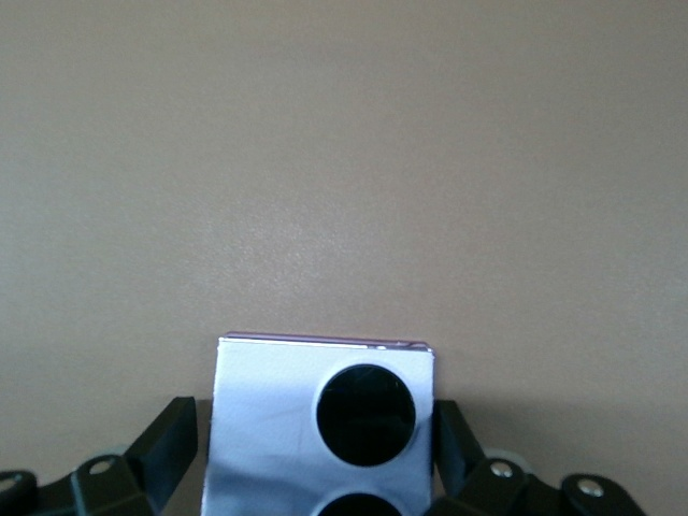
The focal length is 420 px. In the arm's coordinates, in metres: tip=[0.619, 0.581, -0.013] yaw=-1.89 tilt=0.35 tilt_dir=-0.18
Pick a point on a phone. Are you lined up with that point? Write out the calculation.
Phone: pixel (280, 410)
Going straight down, the gripper lands at: (319, 411)
Error right in the image ≈ -0.011 m
Error up in the image ≈ 0.004 m
Image right, in the arm's axes = (cos(yaw), sin(yaw)) = (cos(-1.89), sin(-1.89)) = (-0.314, -0.949)
Image up, in the arm's axes = (-sin(yaw), cos(yaw)) = (0.949, -0.314)
Move = error right × image right + error up × image up = -0.011 × (-0.314, -0.949) + 0.004 × (0.949, -0.314) = (0.007, 0.009) m
Goal = tip + move = (0.619, 0.581) + (0.007, 0.009) = (0.626, 0.590) m
Length of the move = √(0.007² + 0.009²) = 0.011 m
Lined up (within 0.02 m)? 0.011 < 0.02, so yes
